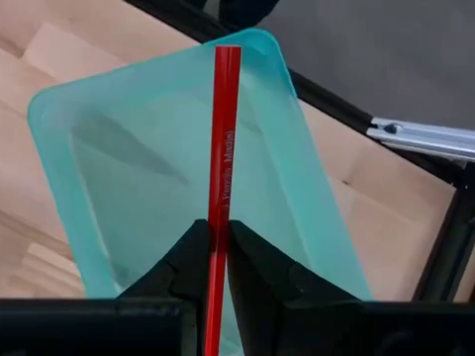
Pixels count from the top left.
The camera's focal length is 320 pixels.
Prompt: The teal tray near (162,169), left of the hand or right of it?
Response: Left, I think.

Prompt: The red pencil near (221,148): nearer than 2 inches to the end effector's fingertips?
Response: Yes.

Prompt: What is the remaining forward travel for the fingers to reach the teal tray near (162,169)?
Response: 17.8 centimetres ahead.

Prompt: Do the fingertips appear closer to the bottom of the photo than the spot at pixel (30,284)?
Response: No.

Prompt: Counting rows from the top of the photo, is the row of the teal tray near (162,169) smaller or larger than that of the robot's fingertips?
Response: The row number is smaller for the teal tray near (162,169).

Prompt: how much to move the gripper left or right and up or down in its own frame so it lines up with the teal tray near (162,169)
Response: It's 3.9 centimetres to the left and 3.4 centimetres down in the gripper's frame.

